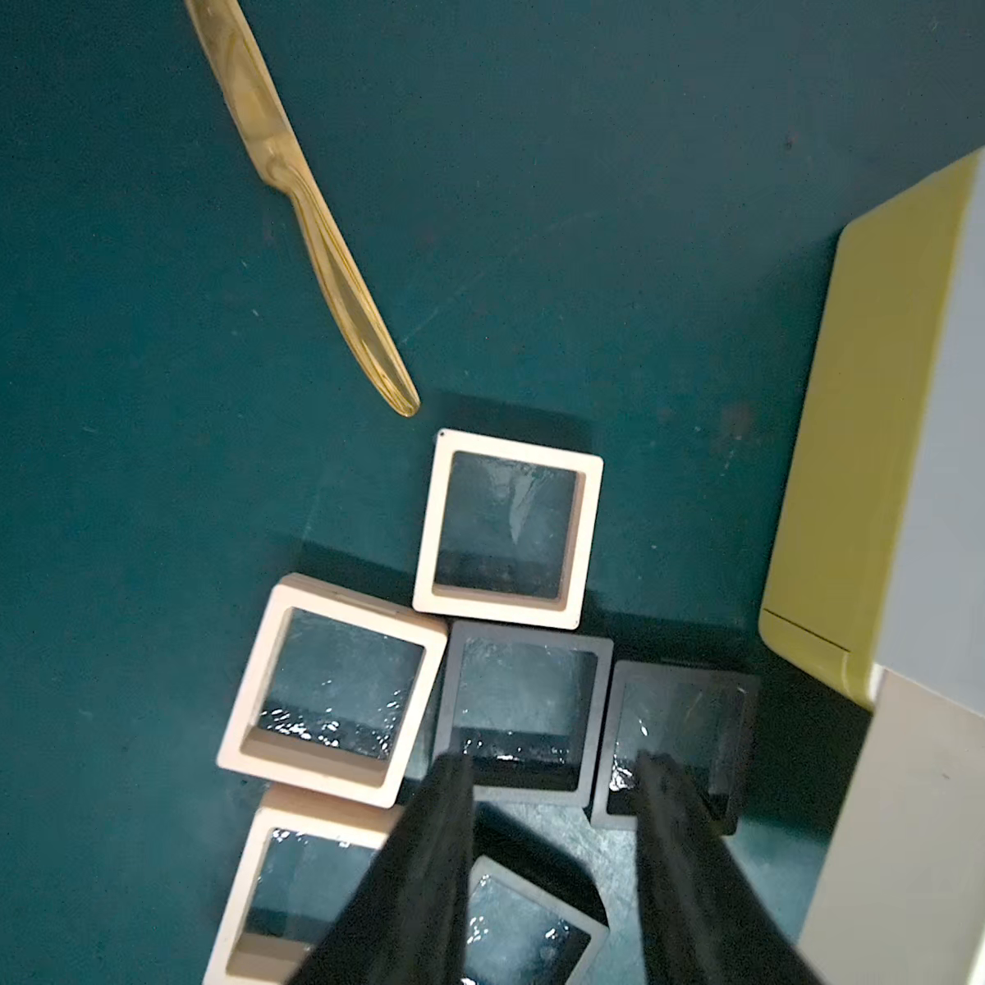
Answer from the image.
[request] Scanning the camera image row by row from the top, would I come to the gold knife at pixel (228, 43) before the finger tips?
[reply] Yes.
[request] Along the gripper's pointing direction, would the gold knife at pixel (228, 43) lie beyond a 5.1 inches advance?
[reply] Yes
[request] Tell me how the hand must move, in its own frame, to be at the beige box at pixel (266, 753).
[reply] In the end effector's own frame, reaching the beige box at pixel (266, 753) takes a move of 4.5 inches left, 3.9 inches down and 3.3 inches forward.
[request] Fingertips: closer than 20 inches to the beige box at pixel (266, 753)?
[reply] Yes
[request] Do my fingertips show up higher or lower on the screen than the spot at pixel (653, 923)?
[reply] In the photo, the fingertips appear higher than the spot at pixel (653, 923).
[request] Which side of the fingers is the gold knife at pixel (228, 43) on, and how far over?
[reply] To line the gripper up with the gold knife at pixel (228, 43), it needs to move 4.9 inches left.
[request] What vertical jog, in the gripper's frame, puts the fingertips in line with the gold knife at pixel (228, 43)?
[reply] In the eye-in-hand camera, the up/down gap between the gripper's aim and the gold knife at pixel (228, 43) is 5.2 inches up.
